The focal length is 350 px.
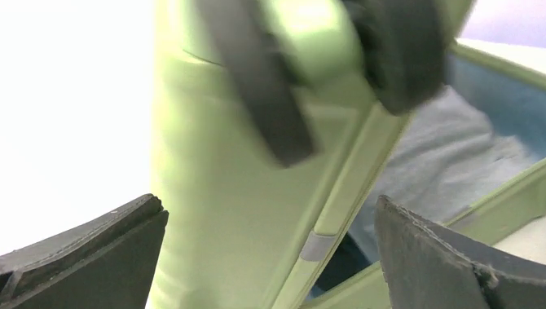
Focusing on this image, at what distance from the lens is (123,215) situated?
0.115 m

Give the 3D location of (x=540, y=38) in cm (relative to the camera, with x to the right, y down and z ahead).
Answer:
(50.8, -21.9, 65.8)

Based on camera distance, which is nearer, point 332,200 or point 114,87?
point 332,200

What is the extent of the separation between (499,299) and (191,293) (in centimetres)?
23.3

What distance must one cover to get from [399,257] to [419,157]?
35.8 centimetres

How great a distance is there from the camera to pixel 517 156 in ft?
1.437

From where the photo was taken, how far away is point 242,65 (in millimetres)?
107

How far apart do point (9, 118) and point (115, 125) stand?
0.165 metres

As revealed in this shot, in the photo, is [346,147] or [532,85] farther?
[532,85]

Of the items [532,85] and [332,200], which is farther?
[532,85]

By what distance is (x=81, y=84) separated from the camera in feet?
2.046

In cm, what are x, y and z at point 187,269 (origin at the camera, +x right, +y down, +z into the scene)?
(-5.7, 7.6, 23.3)

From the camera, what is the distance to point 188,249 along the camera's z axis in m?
0.215

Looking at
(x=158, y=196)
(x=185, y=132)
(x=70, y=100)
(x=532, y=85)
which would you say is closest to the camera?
(x=185, y=132)

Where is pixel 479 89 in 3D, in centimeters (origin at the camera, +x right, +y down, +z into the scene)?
(28.4, -9.0, 47.9)

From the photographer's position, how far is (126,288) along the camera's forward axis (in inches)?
4.44

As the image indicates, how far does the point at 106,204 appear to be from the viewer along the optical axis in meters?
0.737

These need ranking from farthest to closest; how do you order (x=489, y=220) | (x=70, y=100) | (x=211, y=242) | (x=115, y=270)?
(x=70, y=100) > (x=489, y=220) > (x=211, y=242) > (x=115, y=270)

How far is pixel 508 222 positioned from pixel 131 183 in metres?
0.668

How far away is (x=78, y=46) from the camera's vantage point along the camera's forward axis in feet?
1.962

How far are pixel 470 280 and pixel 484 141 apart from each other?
43.7 centimetres

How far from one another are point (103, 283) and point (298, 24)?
9.4 centimetres

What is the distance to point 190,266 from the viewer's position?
23.0 centimetres
